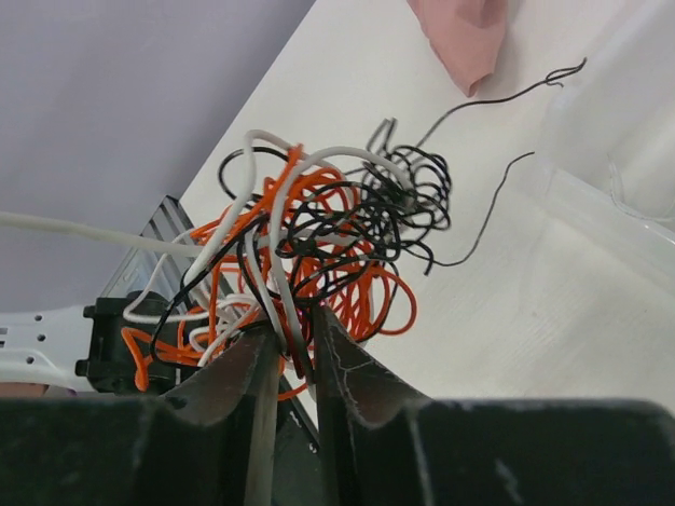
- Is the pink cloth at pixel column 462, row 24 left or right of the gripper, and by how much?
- 12.8 centimetres to the right
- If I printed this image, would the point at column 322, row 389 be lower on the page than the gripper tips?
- Yes
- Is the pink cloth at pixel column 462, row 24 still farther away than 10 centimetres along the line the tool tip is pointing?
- Yes
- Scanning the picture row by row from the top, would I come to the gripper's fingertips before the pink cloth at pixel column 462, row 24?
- No
